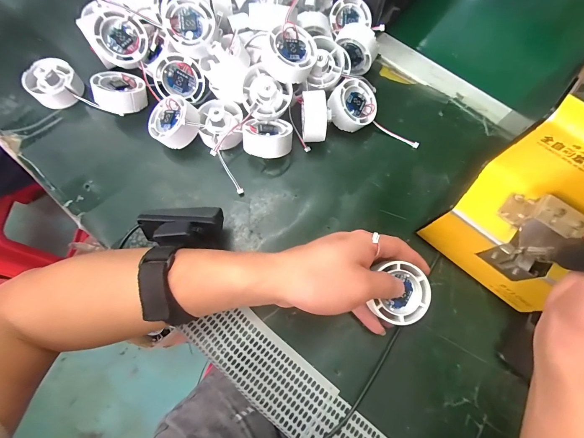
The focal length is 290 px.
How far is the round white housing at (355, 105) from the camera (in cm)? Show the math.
Endpoints: (352, 77), (352, 132)
Actual span ≈ 6.4 cm
Span in the image = 132 - 77 = 55 px
Distance from the camera = focal length · actual span / span in the image = 290 · 6.4 / 55 = 33.7 cm
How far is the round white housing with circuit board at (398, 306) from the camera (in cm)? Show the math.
Endpoints: (399, 260), (399, 326)
Actual span ≈ 5.8 cm
Span in the image = 326 - 260 = 66 px
Distance from the camera = focal length · actual span / span in the image = 290 · 5.8 / 66 = 25.5 cm
